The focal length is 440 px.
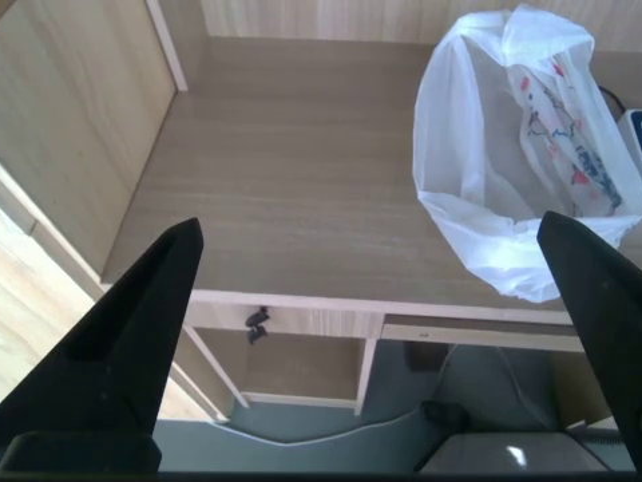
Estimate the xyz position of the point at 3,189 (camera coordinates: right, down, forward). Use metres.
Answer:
(-0.242, -0.039, 0.344)

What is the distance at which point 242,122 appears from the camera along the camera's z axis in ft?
1.992

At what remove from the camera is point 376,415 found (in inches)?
40.48

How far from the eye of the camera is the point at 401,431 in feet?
3.304

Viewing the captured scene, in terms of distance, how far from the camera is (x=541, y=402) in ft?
3.403

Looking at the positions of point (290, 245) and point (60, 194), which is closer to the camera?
point (60, 194)

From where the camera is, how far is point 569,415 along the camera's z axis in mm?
980

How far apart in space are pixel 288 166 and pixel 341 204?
8.8cm

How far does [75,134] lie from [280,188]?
21.8 centimetres

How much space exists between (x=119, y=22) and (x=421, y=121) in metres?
0.344

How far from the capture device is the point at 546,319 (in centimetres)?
45.3

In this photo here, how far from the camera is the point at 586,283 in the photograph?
0.104 meters

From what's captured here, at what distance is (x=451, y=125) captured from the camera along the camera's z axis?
0.521m

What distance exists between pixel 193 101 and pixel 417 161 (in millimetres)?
335

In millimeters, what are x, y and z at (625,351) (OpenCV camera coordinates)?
(62, 23, 91)

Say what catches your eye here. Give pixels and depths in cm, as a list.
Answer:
- bag (522, 147): 53.4 cm

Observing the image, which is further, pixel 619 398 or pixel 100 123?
pixel 100 123

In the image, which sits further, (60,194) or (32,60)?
(60,194)
